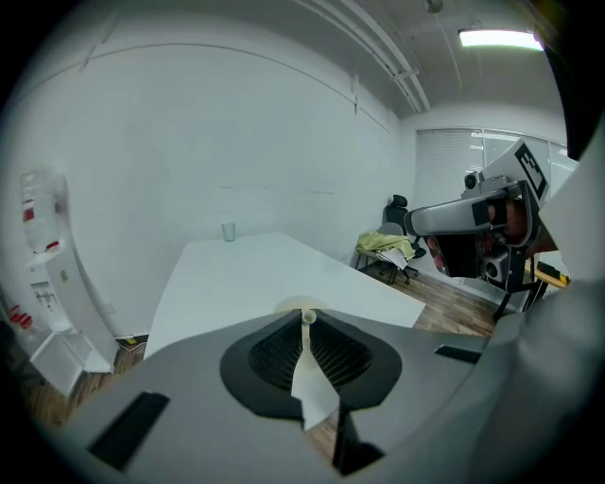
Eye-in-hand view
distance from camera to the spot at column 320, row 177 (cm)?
115.7 centimeters
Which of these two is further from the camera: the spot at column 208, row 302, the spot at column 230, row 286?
The spot at column 230, row 286
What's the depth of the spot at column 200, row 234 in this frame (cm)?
75.5 centimeters
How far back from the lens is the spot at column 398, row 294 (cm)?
35.6 centimeters
